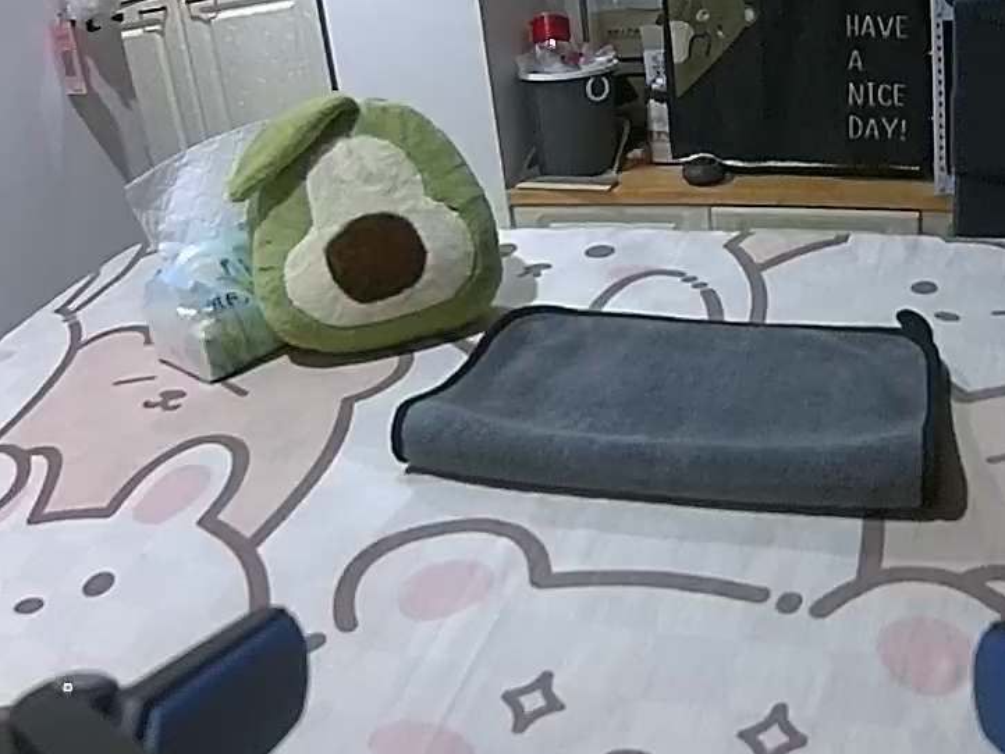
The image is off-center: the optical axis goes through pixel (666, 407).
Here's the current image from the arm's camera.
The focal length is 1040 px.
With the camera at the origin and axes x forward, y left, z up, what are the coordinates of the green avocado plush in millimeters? 689, 189, 116
